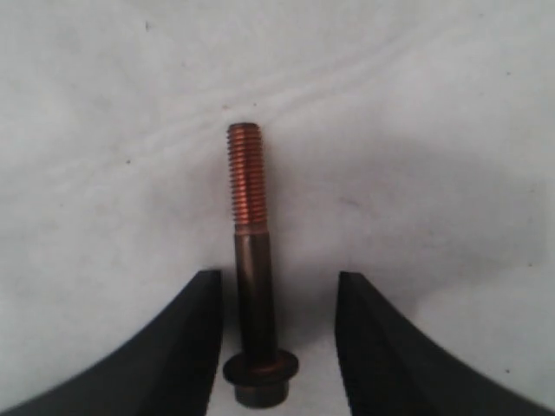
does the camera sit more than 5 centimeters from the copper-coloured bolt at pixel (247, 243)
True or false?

True.

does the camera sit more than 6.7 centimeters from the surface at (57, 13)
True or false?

True.

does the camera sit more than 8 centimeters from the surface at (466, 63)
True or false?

True.

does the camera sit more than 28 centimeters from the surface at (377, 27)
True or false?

False.

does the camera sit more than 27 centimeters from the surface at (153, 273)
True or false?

False.

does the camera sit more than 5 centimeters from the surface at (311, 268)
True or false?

True.

